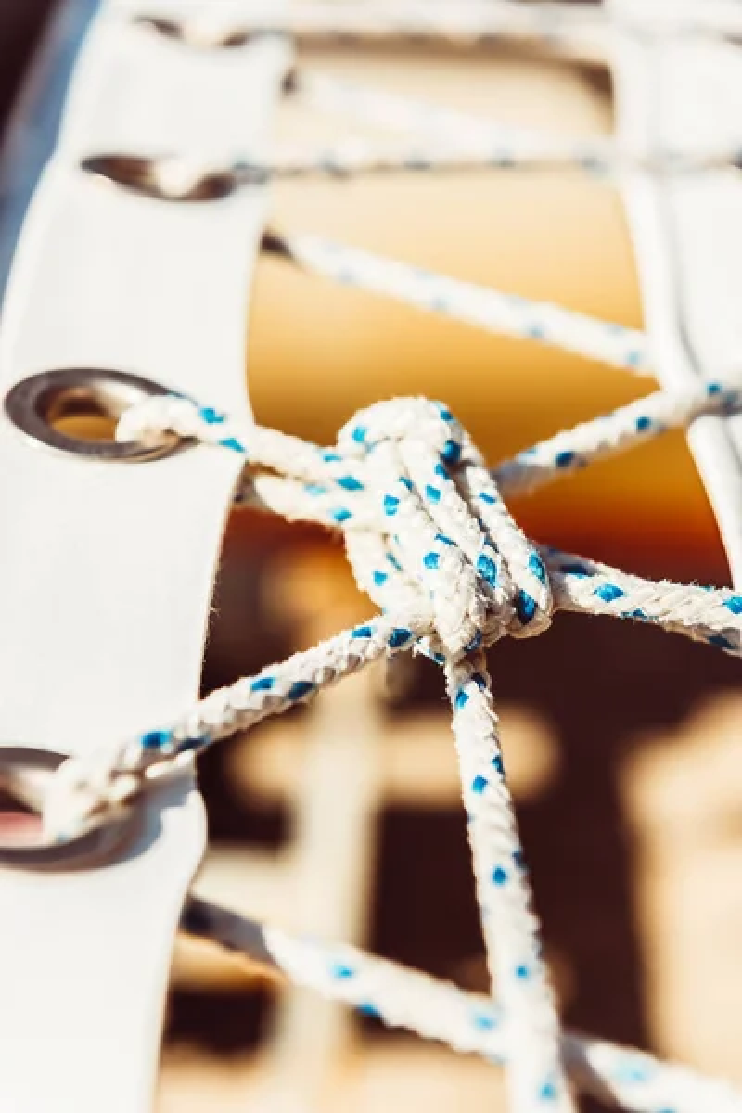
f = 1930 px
<question>What's the physical length of the metal eyelet ring near column 162, row 177? Give it in millimeters. Tell me briefly.</question>
<answer>It's about 25 mm long.</answer>
<question>gripper aperture needed for the rope knot? Give it in millimeters. Tell me briefly.</question>
<answer>Around 21 mm across.</answer>
<question>Work out how long the rope knot is. Give it in millimeters. Tell me briefly.</question>
<answer>34 mm or so.</answer>
<question>Tell me how far into the scene the rope knot sits, measured from the camera. Give it in millimeters. Tell me briefly.</question>
<answer>245 mm, roughly.</answer>
